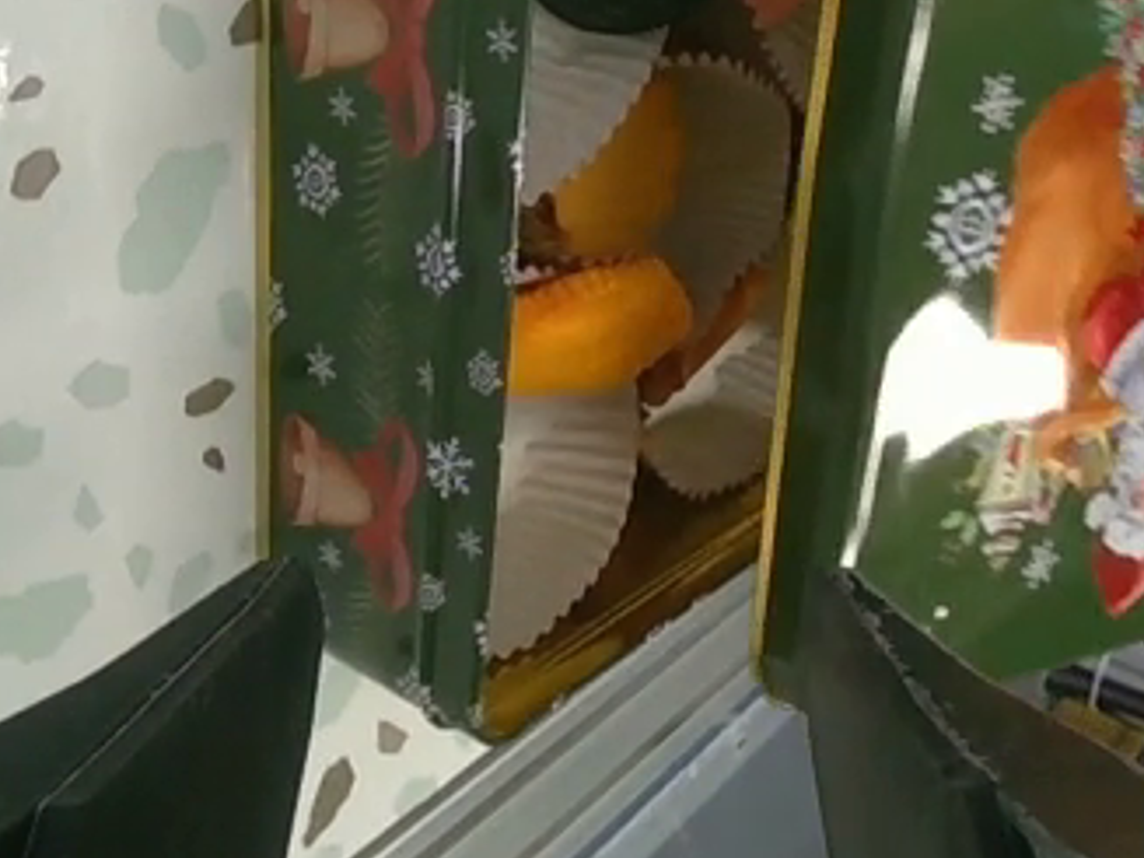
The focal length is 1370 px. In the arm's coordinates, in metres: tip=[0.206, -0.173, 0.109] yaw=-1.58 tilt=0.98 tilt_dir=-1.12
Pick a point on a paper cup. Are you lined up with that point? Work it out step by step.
Paper cup: pixel (565, 450)
Where the gripper would land if lowered vertically: (22, 333)
Gap right in the picture ≈ 0.106 m
Gap up in the picture ≈ -0.064 m
Picture right, in the arm's axes = (cos(yaw), sin(yaw)) = (cos(-1.58), sin(-1.58)) = (-0.009, -1.000)
Picture up, in the arm's axes = (-sin(yaw), cos(yaw)) = (1.000, -0.009)
Move = gap right * picture right + gap up * picture up = 0.106 * (-0.009, -1.000) + (-0.064) * (1.000, -0.009) = (-0.065, -0.105) m
New position = tip + move = (0.206, -0.173) + (-0.065, -0.105) = (0.141, -0.278) m
Length of the move = sqrt((-0.065)^2 + (-0.105)^2) = 0.123 m
Lined up (within 0.02 m)? 0.123 >= 0.02, so no
